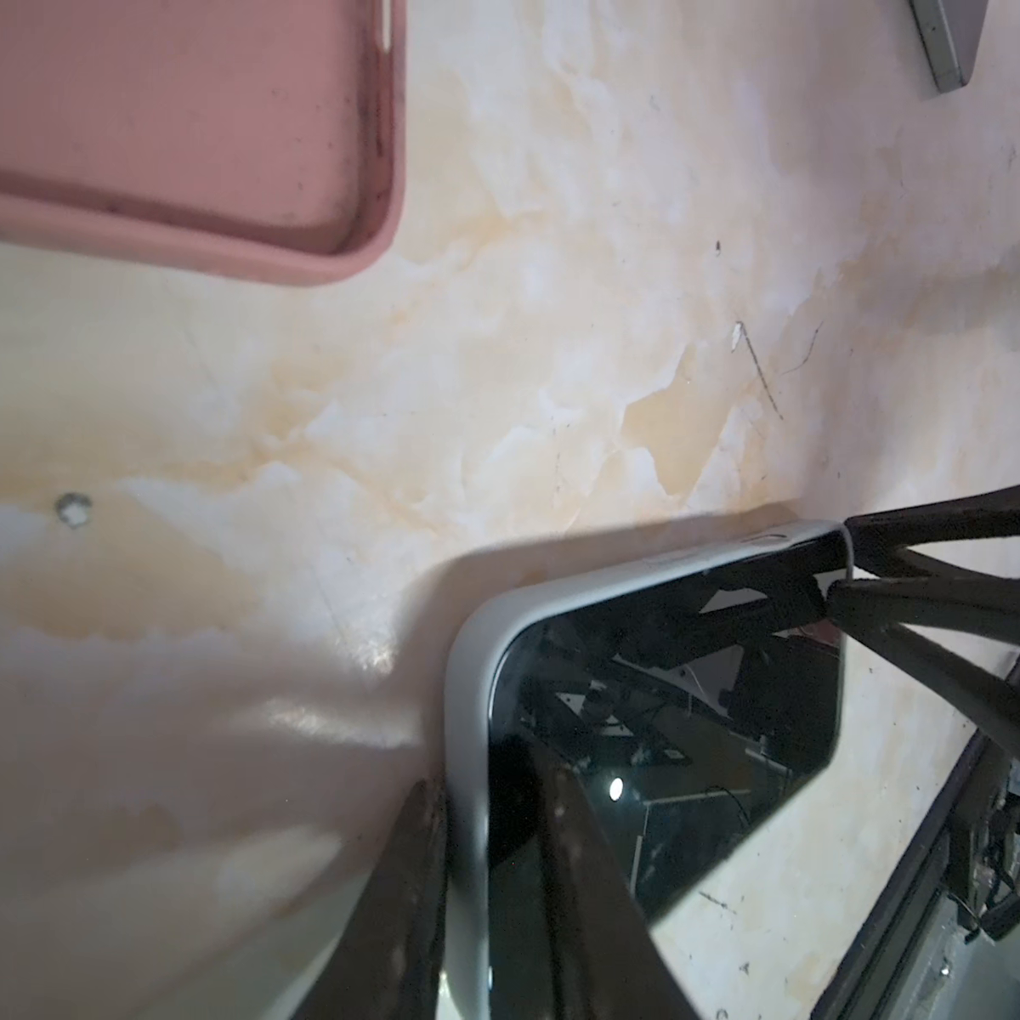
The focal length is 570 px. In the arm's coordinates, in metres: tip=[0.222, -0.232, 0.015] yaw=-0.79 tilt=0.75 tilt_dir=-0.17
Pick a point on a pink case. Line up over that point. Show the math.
Pink case: pixel (61, 115)
Spot straight below the gripper: (485, 816)
Gap right in the image ≈ -0.053 m
Gap up in the image ≈ 0.090 m
Image right, in the arm's axes = (cos(yaw), sin(yaw)) = (cos(-0.79), sin(-0.79)) = (0.704, -0.710)
Image up, in the arm's axes = (-sin(yaw), cos(yaw)) = (0.710, 0.704)
Move = gap right × image right + gap up × image up = -0.053 × (0.704, -0.710) + 0.090 × (0.710, 0.704) = (0.027, 0.101) m
New position = tip + move = (0.222, -0.232) + (0.027, 0.101) = (0.249, -0.131) m
Length of the move = √(0.027² + 0.101²) = 0.105 m
Lined up already (within 0.02 m)? 0.105 ≥ 0.02, so no
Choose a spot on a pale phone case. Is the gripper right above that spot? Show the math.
Pale phone case: pixel (462, 707)
Spot straight below the gripper: (485, 816)
Gap right in the image ≈ -0.005 m
Gap up in the image ≈ 0.019 m
Image right, in the arm's axes = (cos(yaw), sin(yaw)) = (cos(-0.79), sin(-0.79)) = (0.704, -0.710)
Image up, in the arm's axes = (-sin(yaw), cos(yaw)) = (0.710, 0.704)
Move = gap right × image right + gap up × image up = -0.005 × (0.704, -0.710) + 0.019 × (0.710, 0.704) = (0.010, 0.017) m
New position = tip + move = (0.222, -0.232) + (0.010, 0.017) = (0.232, -0.215) m
Length of the move = √(0.010² + 0.017²) = 0.01972 m
Lined up (within 0.02 m)? 0.01972 < 0.02, so yes
